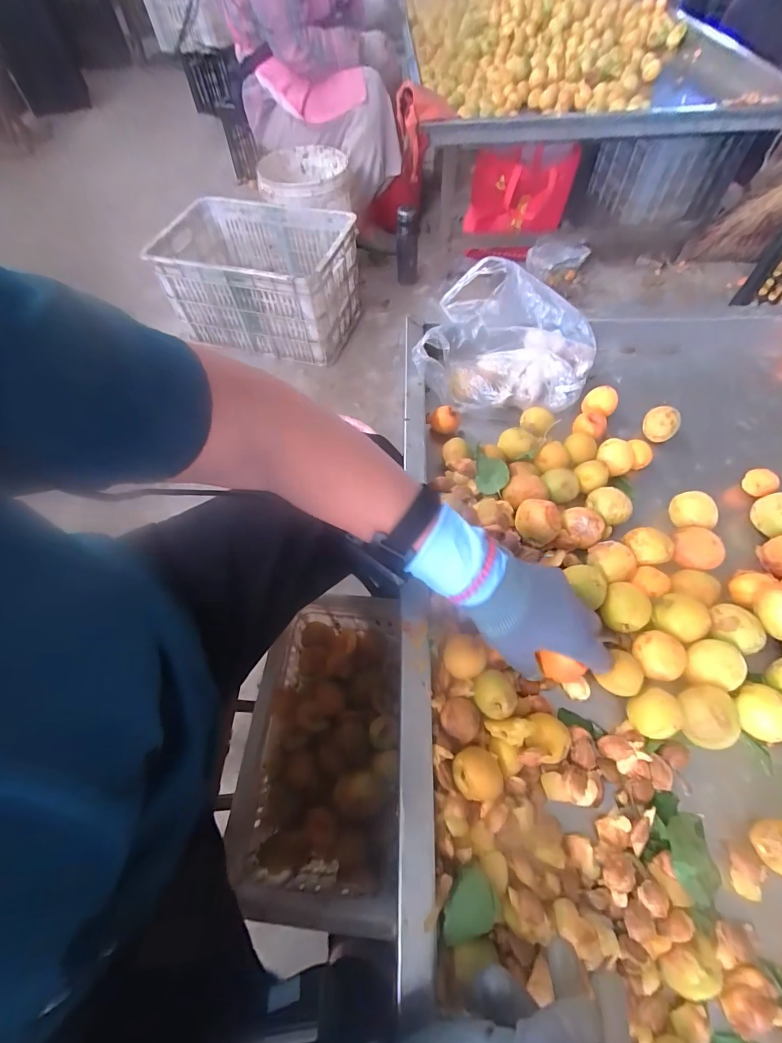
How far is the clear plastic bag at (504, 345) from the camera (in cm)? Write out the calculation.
Edge pixels: (415, 345), (596, 344)
Real size ≈ 25.4 cm
Apparent size = √((596 − 415)² + (345 − 344)²) = 181 px
Focal length ≈ 410 px
Depth = focal length × real size / apparent size = 410 × 25.4 / 181 = 57.5 cm
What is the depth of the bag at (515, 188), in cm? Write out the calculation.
Edge pixels: (470, 186), (572, 186)
Real size ≈ 34.9 cm
Apparent size = 572 − 470 = 102 px
Depth = focal length × real size / apparent size = 410 × 34.9 / 102 = 140.3 cm
